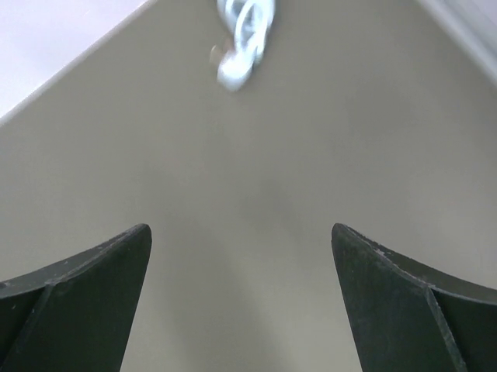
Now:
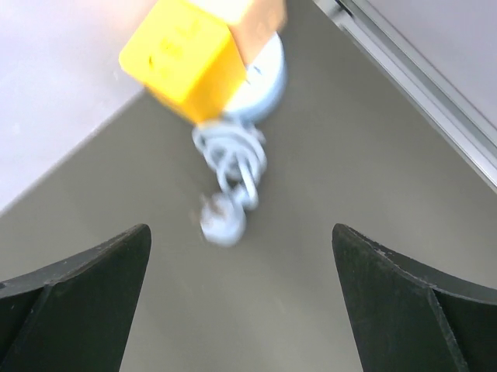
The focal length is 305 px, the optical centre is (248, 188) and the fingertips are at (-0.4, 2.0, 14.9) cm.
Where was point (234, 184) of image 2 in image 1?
[248, 38]
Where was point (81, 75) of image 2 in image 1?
out of view
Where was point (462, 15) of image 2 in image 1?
out of view
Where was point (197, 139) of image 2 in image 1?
out of view
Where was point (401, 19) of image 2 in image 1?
out of view
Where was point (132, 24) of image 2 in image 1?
out of view
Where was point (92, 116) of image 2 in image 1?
out of view
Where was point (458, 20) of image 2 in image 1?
out of view
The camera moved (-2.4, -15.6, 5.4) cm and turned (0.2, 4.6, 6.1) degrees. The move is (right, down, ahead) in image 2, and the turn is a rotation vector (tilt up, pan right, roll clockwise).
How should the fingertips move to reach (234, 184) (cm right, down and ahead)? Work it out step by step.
Match in image 1: (248, 38)
Lens distortion: small
Corrected for the turn = (248, 38) rotated by (-0.2, -4.6, -6.1) degrees = (208, 41)
Disparity in y = 41 - 184 = -143 px
Pixels from centre = 41 - 188 = -147 px
Depth = (focal length * move down - pixels from centre * move ahead) / disparity = (305 * (-15.6) - (-147) * 5.4) / (-143) = (-4758 - (-793.8)) / (-143) = -3964.2 / (-143) = 27.7 cm
Right of the camera = (x - centre x) * depth / focal length = (234 - 248) * 27.7 / 305 = -1.3 cm
Down from the camera = (y - centre y) * depth / focal length = (184 - 188) * 27.7 / 305 = -0.4 cm
From the fingertips = (right, down, depth) - fingertips = (-1.3, -0.4, 27.7) - (-0.4, 2.0, 14.9) = (-0.9, -2.4, 12.8) cm
Is that point where the fingertips would close? no
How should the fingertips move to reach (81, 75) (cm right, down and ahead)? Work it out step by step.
Match in image 1: out of view, so can't triangulate
Estimated depth ~ 25.2 cm
Right of the camera ~ -13.9 cm
Down from the camera ~ -9.5 cm
From the fingertips = (right, down, depth) - fingertips = (-13.9, -9.5, 25.2) - (-0.4, 2.0, 14.9) = (-13.5, -11.5, 10.3) cm
Is that point where the fingertips would close? no
